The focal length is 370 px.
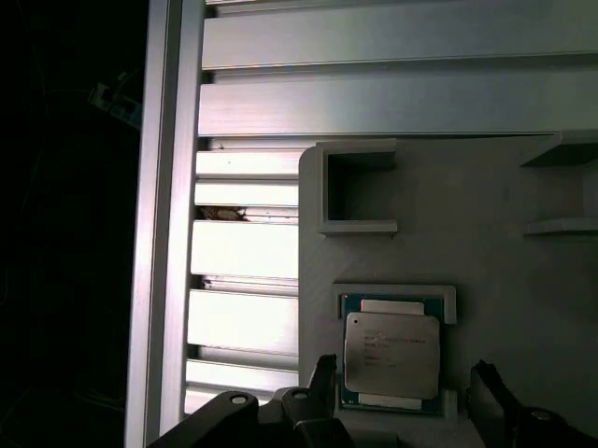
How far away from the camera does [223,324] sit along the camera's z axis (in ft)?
0.672

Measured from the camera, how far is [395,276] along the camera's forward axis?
177 millimetres

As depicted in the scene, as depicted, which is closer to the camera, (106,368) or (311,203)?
(311,203)

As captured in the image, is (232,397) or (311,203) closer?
(232,397)

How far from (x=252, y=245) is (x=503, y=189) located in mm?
127

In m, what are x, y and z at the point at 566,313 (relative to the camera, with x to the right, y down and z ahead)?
(0.120, 0.036, 0.163)

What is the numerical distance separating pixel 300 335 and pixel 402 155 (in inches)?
4.02

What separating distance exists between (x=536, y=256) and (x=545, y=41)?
105 mm

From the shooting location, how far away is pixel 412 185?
17.9 centimetres

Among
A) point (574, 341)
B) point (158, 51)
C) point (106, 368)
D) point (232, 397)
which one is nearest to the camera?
point (232, 397)

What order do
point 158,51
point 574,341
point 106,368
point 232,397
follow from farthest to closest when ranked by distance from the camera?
point 106,368 → point 158,51 → point 574,341 → point 232,397

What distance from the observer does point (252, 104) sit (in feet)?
0.679

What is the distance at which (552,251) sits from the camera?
0.165 meters

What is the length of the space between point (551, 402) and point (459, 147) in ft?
0.401

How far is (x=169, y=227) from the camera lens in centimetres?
21.2

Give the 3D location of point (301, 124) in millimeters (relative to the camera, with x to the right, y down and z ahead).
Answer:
(2, -58, 201)

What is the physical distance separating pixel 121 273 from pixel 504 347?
1085 mm

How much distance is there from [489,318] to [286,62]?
167mm

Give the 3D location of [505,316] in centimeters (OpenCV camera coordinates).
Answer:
(9.5, 3.9, 16.7)

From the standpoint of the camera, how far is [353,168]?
177 millimetres

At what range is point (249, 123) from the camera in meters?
0.207

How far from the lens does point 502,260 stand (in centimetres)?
16.9

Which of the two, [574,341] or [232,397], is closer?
[232,397]
